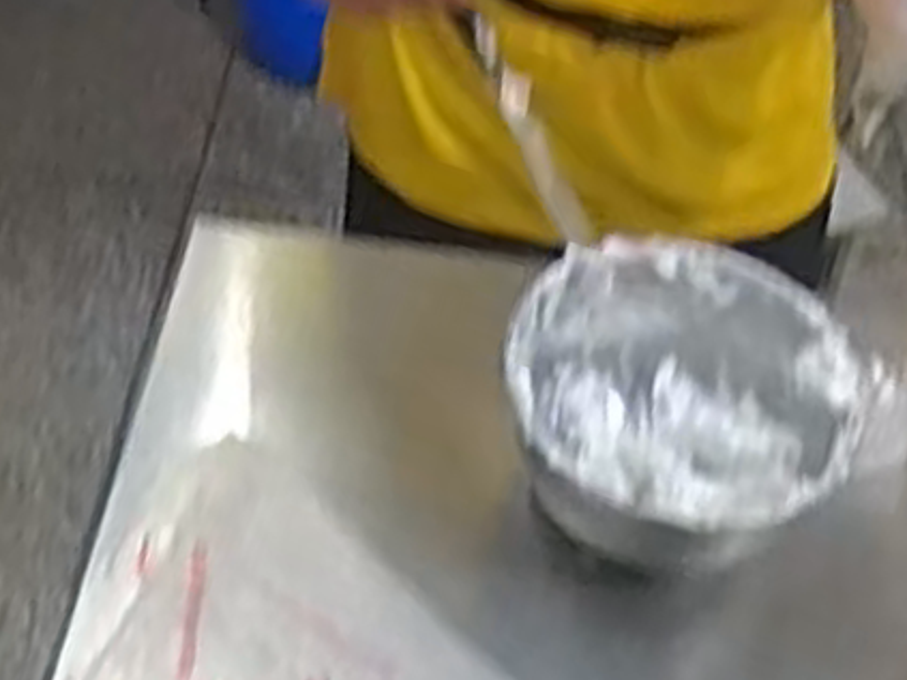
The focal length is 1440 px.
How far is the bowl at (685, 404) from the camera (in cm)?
92.5
